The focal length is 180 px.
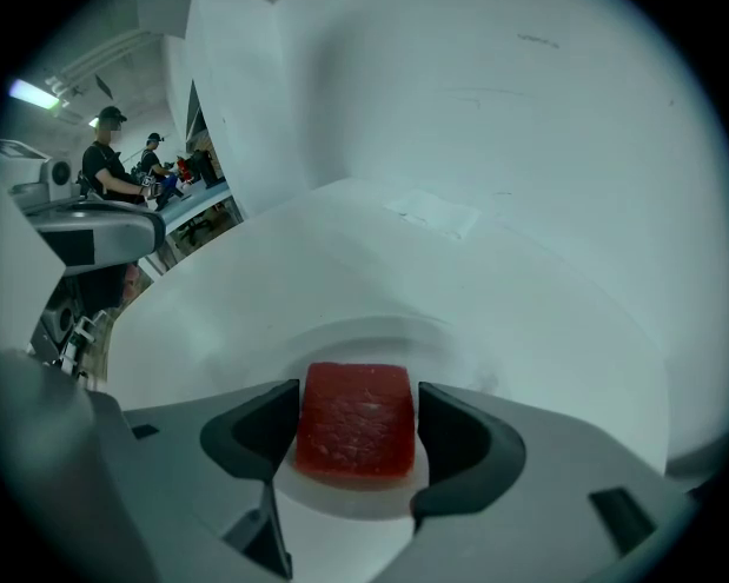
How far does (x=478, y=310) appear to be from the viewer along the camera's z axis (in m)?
0.160

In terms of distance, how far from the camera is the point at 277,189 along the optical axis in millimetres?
500

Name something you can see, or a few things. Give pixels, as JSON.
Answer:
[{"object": "round white plate", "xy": [345, 495]}]

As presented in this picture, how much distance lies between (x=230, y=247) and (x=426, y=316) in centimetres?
30.0

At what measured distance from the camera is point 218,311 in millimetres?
167

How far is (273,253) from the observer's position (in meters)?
0.226

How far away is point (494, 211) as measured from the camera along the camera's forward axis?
23.7 cm

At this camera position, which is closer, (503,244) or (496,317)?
(496,317)

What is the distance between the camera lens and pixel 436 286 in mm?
180

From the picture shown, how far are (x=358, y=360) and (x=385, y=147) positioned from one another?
0.377m

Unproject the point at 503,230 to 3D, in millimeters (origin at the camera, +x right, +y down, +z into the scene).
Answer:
(224, -99, 237)

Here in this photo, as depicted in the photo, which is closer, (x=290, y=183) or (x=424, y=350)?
(x=424, y=350)

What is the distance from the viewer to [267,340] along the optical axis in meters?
0.147

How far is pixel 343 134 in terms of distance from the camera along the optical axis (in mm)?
332

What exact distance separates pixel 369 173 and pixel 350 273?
11.84 inches

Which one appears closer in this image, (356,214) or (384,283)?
(384,283)

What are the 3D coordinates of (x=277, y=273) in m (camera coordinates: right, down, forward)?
(-0.105, -0.021, 0.201)

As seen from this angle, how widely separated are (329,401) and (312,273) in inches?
5.90
